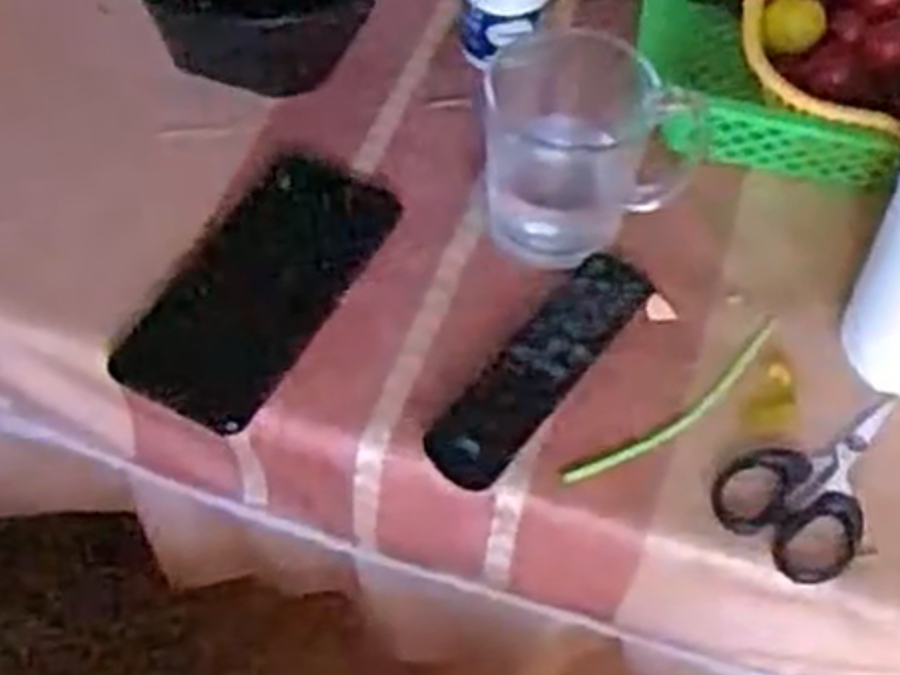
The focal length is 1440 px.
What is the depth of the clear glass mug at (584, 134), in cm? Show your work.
Edge pixels: (569, 27), (569, 270)
Actual size across the line of sight ≈ 12.2 cm
Size in the image = 270 − 27 = 243 px
Distance from the camera = focal length × actual size / size in the image = 1440 × 12.2 / 243 = 72.3 cm
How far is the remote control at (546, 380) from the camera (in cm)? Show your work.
Edge pixels: (631, 263), (442, 477)
Actual size across the line of sight ≈ 13.4 cm
Size in the image = √((631 − 442)² + (477 − 263)²) = 286 px
Distance from the camera = focal length × actual size / size in the image = 1440 × 13.4 / 286 = 67.5 cm
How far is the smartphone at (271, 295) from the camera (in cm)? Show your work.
Edge pixels: (350, 169), (161, 407)
Actual size across the line of sight ≈ 15.1 cm
Size in the image = √((350 − 161)² + (407 − 169)²) = 304 px
Distance from the camera = focal length × actual size / size in the image = 1440 × 15.1 / 304 = 71.5 cm
